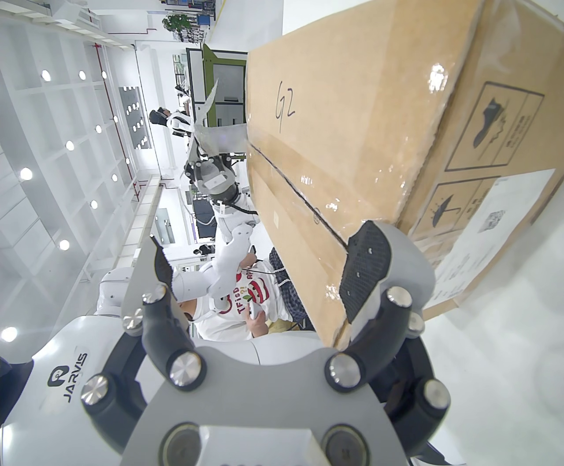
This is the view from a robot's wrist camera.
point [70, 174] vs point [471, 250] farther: Point [70, 174].
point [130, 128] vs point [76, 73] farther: Point [130, 128].
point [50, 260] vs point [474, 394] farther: Point [50, 260].
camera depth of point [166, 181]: 19.7ft.
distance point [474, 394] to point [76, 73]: 23.9ft.
